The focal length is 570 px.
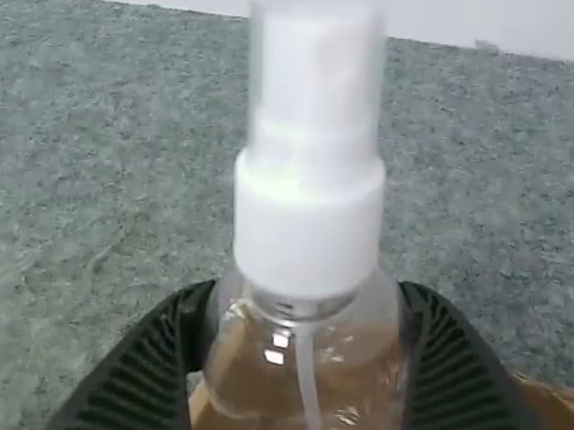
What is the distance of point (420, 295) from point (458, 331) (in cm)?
1.4

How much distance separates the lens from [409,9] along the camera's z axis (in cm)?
40.7

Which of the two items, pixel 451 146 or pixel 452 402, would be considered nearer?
pixel 452 402

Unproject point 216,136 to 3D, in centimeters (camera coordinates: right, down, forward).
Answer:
(-4.4, -4.9, 35.4)

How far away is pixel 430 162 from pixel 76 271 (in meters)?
0.20

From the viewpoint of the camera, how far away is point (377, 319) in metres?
0.12

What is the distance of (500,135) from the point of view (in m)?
0.35

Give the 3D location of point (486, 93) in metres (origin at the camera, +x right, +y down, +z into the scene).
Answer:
(0.135, -0.082, 0.373)

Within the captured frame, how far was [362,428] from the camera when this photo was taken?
0.399 feet

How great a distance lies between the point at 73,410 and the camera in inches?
3.56

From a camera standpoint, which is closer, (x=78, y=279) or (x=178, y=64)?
(x=78, y=279)

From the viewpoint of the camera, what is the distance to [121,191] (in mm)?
328

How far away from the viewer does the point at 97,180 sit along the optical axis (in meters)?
0.33

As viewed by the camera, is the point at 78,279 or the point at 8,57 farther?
the point at 8,57

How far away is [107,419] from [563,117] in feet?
1.13

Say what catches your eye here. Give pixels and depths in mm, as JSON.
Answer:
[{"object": "capped bottle", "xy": [307, 366], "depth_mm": 119}]

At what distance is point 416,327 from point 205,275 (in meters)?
0.19

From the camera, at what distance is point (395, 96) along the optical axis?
378 mm
